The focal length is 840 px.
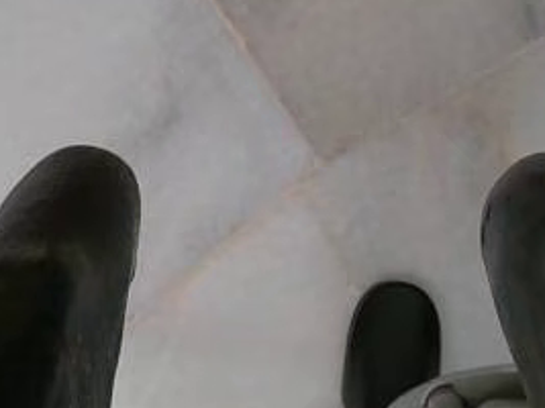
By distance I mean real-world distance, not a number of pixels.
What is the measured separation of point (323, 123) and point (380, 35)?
0.083 metres

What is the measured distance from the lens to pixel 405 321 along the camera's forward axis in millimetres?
611

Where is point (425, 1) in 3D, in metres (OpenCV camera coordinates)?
(0.120, -0.160, 0.650)

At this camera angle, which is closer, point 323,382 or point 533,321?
point 533,321

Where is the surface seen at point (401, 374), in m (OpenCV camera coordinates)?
(0.089, 0.119, 0.588)

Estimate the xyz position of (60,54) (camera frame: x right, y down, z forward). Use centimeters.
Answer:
(-17.2, -12.2, 66.2)

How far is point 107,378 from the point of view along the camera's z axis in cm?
9.1

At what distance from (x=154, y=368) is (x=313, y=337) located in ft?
0.410

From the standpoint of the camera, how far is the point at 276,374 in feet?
2.096

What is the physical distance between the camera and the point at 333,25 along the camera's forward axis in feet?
2.139

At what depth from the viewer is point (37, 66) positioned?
2.173 feet

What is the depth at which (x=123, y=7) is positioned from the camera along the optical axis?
0.662 meters

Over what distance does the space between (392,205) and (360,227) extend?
0.030 m

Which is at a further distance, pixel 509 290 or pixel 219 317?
pixel 219 317

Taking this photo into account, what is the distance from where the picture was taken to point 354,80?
649 millimetres

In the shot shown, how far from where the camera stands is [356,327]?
2.058 feet

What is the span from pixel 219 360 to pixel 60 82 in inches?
10.00

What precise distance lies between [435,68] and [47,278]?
1.979 feet

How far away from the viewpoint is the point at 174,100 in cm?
65.5

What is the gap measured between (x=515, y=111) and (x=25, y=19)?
1.304 feet
